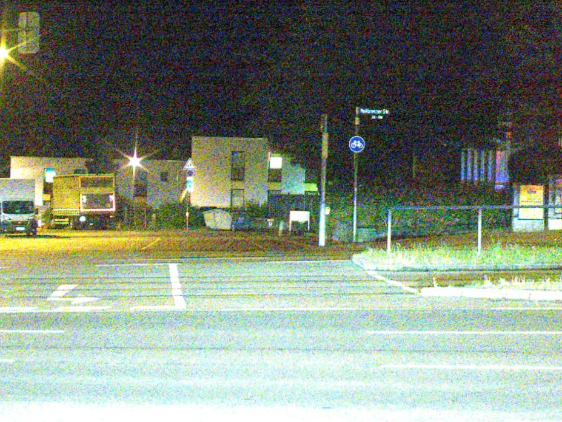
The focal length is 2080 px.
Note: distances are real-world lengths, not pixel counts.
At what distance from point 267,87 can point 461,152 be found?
35.4 feet

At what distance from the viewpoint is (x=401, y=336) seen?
2008cm

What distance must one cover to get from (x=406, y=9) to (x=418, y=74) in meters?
1.95

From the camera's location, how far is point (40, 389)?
50.0ft

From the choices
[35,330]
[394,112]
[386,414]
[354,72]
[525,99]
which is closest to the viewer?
[386,414]

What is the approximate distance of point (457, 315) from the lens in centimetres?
2265

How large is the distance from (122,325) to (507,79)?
35.5 m

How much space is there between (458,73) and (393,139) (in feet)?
8.70

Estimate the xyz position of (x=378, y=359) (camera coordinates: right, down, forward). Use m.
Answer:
(0.84, 1.27, 17.97)

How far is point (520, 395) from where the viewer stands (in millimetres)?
15382

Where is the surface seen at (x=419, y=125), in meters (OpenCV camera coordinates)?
(3.97, -2.43, 59.29)

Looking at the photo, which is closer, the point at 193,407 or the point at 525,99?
the point at 193,407

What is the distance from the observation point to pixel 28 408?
13.9 meters

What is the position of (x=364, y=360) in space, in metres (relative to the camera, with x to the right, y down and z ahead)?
(0.70, 1.25, 17.54)

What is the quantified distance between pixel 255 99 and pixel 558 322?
191 feet

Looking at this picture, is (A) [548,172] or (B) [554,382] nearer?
(B) [554,382]

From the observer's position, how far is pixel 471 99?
190ft

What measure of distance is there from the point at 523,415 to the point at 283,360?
12.5ft

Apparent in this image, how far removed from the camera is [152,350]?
18.5 meters

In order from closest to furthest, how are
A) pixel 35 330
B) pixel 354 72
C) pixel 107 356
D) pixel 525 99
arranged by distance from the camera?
pixel 107 356 → pixel 35 330 → pixel 354 72 → pixel 525 99

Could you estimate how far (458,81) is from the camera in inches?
2275

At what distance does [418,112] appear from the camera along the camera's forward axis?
190ft

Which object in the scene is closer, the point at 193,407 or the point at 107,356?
the point at 193,407
